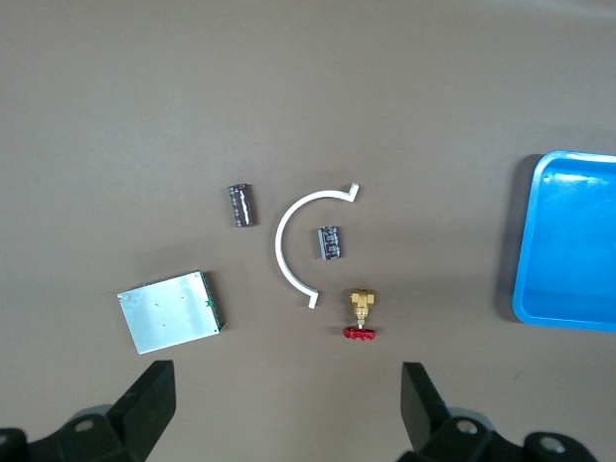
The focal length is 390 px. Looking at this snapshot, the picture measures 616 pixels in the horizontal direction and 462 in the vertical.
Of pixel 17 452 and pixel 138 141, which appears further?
pixel 138 141

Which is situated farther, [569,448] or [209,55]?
[209,55]

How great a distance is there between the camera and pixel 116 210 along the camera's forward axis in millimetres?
594

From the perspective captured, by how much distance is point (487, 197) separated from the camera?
0.588 meters

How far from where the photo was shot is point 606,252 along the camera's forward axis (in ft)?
1.951

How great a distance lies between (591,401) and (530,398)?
0.339ft

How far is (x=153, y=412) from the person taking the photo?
0.431 feet

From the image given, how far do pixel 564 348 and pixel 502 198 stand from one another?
0.271m

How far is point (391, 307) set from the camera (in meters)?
0.608

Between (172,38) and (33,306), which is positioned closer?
(172,38)

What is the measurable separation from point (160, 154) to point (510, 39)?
0.547 m

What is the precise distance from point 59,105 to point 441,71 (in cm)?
57.2

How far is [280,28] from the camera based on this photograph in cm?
56.4

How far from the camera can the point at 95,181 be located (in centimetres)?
58.9

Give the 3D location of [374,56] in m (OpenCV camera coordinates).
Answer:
(0.097, -0.257, 0.568)

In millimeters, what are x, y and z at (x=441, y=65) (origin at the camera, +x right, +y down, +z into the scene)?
(198, -245, 568)

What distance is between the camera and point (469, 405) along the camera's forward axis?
24.63 inches

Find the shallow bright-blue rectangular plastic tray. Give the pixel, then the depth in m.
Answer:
(572, 243), 0.593 m
